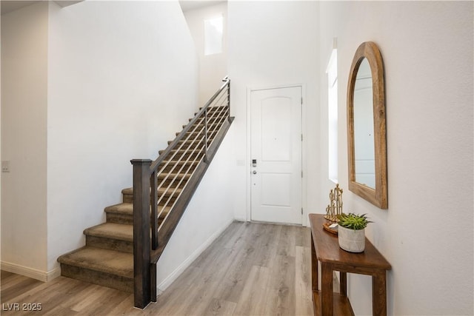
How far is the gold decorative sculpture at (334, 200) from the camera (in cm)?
150.4
